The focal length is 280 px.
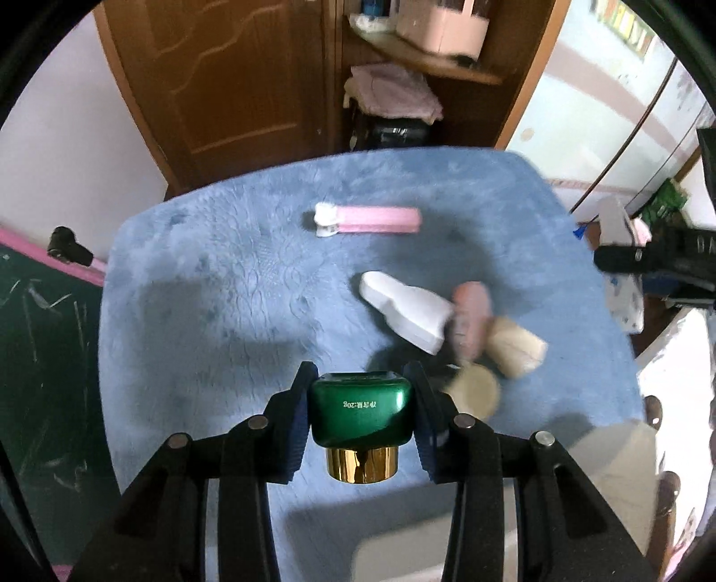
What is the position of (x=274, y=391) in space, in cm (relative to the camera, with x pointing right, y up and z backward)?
(-6.9, -7.6, -21.1)

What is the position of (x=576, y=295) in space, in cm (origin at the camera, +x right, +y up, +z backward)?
(26.7, 0.5, -26.1)

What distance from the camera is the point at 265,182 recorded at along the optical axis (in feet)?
0.970

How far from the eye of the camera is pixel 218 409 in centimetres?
20.1

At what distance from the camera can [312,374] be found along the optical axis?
0.107m

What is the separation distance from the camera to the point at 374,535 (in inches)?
6.58

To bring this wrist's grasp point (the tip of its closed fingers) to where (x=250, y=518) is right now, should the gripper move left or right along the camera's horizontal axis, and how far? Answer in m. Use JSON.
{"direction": "left", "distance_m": 0.024}

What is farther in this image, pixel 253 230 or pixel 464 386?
pixel 253 230

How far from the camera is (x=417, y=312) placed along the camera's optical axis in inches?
8.28

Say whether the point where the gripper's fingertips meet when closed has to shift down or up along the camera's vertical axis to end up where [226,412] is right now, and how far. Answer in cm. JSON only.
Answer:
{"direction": "down", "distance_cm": 6.1}

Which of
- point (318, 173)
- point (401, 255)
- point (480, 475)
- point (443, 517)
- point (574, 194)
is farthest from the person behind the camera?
point (574, 194)

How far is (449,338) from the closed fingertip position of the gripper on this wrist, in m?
0.112

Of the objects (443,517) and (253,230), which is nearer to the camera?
(443,517)

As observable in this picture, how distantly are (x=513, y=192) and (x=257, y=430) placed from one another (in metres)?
0.390

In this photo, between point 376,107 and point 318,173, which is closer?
point 318,173

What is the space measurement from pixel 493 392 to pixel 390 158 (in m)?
0.294

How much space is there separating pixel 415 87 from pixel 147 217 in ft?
3.000

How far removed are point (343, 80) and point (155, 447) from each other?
48.59 inches

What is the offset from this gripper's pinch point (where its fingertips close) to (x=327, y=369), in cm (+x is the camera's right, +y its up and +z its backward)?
(-2.6, -2.2, -9.1)

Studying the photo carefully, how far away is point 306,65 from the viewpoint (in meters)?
0.757

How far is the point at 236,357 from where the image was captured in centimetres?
21.9

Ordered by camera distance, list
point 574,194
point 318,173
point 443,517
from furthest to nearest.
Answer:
point 574,194
point 318,173
point 443,517

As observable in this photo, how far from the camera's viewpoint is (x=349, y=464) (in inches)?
3.41

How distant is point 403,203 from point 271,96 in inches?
39.38

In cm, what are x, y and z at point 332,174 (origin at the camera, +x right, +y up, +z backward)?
(-3.2, 14.9, -30.4)

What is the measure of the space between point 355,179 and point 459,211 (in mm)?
126

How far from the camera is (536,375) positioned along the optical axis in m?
0.225
